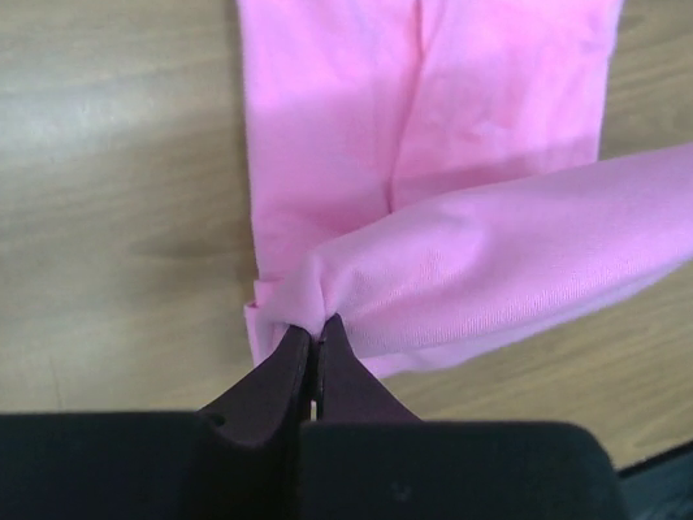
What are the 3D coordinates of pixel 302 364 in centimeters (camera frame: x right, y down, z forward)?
(-0.9, 2.1, 10.3)

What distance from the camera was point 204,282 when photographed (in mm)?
264

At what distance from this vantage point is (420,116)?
0.270m

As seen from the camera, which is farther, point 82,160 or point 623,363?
point 623,363

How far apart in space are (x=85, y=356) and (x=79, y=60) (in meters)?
0.142

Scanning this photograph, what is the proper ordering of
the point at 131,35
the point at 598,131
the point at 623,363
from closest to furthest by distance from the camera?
the point at 131,35
the point at 598,131
the point at 623,363

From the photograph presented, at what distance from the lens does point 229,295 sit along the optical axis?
0.883ft

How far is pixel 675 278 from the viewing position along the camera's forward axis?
1.208 ft

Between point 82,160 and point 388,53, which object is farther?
point 388,53

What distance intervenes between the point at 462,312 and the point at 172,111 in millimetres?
167

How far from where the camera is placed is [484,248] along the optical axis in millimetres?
170

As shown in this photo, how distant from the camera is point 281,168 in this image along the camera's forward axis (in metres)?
0.255

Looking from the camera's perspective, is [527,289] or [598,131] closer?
[527,289]

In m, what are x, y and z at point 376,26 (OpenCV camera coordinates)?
(0.015, -0.117, 0.255)

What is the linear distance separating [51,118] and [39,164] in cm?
2.1

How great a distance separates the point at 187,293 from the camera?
0.262 metres

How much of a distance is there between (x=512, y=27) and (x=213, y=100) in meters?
0.166

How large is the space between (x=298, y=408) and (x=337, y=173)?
7.73 inches

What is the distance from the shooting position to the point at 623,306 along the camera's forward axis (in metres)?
0.358

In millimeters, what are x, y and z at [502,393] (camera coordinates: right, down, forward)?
(105, 90, 342)

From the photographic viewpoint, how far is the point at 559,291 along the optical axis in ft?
0.574

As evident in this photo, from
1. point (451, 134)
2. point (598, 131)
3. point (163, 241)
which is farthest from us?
point (598, 131)

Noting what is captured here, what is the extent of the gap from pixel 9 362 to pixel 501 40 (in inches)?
11.88
